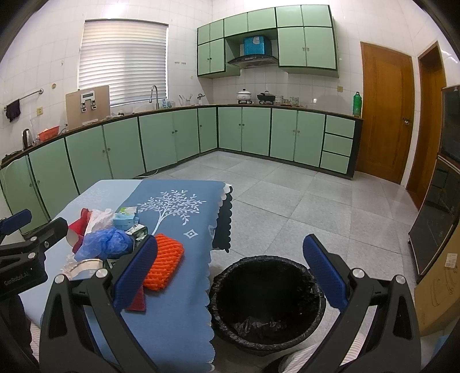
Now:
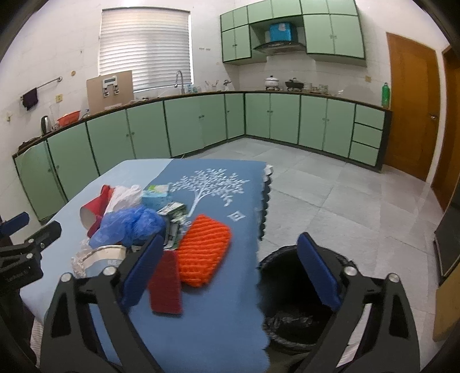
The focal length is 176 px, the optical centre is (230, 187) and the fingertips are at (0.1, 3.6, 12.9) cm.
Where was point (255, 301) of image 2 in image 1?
[205, 303]
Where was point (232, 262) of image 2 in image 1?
[184, 272]
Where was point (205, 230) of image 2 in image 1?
[162, 247]
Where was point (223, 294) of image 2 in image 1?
[176, 296]
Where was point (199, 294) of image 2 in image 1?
[157, 296]
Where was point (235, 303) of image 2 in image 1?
[186, 304]
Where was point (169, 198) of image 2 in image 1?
[136, 219]
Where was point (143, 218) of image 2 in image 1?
[114, 238]
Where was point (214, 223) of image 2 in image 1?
[169, 241]
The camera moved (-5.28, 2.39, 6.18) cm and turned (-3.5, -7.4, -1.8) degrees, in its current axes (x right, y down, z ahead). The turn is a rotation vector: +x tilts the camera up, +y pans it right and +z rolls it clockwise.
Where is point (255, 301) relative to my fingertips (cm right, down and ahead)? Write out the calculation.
Same point in image 1: (205, 303)
Lens distortion: too large to triangulate
Depth ≈ 20.7 cm
Right of the camera ≈ 3.4 cm
Down from the camera ≈ 15.9 cm
Offset = (right, down, depth) - fingertips = (3.4, 15.9, 20.7) - (0.1, 3.6, 12.9) = (3.3, 12.3, 7.8) cm
Between the fingers? no
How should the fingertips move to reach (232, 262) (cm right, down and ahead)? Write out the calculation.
Same point in image 1: (184, 272)
Lens distortion: too large to triangulate
Depth ≈ 24.2 cm
Right of the camera ≈ 0.2 cm
Down from the camera ≈ 11.0 cm
Offset = (right, down, depth) - fingertips = (0.2, 11.0, 24.2) - (0.1, 3.6, 12.9) = (0.1, 7.4, 11.3) cm
Between the fingers? no
